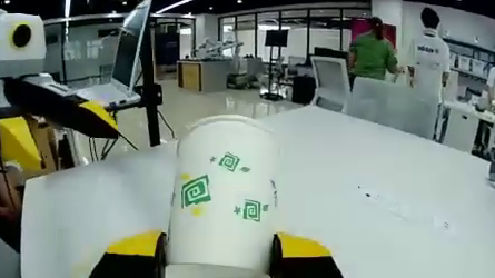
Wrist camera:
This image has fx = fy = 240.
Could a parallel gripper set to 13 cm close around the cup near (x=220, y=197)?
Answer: yes
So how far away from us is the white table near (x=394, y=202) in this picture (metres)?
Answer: 0.36 m
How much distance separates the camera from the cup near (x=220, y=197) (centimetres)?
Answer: 10 cm
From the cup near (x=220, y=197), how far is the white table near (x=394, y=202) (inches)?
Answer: 18 in
